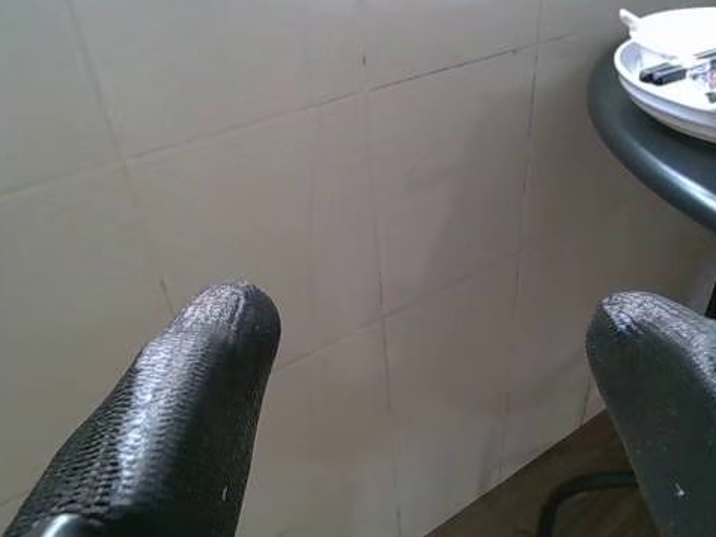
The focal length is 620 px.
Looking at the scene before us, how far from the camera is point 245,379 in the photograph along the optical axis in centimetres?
8.6

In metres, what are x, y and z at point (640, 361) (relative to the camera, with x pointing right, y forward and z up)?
(0.040, 0.085, -0.013)

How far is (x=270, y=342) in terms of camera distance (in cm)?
9.7

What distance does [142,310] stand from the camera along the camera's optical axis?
1.523 feet

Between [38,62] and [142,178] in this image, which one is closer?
[38,62]

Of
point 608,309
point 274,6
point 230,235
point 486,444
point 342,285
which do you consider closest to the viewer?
point 608,309

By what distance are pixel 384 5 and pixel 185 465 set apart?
441 mm

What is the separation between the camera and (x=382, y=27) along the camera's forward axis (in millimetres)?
458

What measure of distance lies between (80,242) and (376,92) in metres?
0.242

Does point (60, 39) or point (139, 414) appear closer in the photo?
point (139, 414)

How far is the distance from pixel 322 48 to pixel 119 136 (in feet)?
0.500

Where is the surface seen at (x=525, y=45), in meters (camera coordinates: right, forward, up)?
(0.153, 0.543, 0.202)

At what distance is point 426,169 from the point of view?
55.2 cm

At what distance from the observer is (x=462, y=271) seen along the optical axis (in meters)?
0.658

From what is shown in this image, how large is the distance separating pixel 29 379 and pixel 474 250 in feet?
1.379

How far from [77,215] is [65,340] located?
0.313ft

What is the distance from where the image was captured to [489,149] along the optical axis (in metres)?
0.586

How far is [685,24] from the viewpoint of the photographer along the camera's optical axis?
0.436 m

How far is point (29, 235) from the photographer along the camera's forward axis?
0.395m

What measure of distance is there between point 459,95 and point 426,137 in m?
0.047

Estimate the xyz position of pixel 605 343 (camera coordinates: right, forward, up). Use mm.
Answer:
(39, 95, -12)

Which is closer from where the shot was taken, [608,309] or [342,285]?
[608,309]

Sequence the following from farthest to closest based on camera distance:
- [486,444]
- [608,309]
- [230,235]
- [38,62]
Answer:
[486,444] → [230,235] → [38,62] → [608,309]
